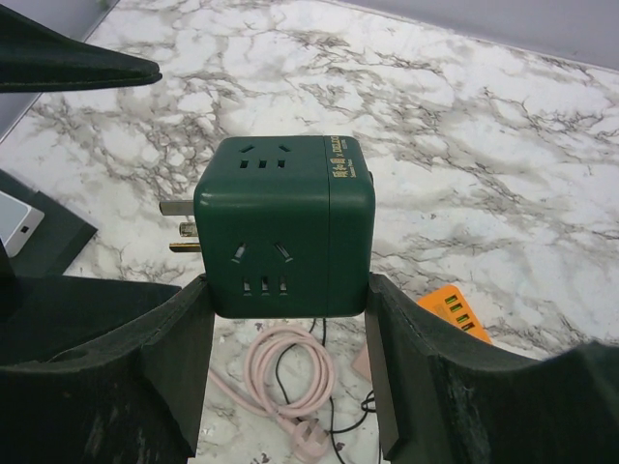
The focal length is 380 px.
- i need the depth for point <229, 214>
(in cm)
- About 11.5 centimeters
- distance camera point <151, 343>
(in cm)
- About 8.4 centimeters
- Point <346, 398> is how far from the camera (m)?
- About 0.401 meters
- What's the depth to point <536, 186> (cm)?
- About 45.7 centimeters
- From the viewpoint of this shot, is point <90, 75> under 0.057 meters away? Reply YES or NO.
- NO
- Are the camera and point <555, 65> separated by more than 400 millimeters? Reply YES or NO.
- YES
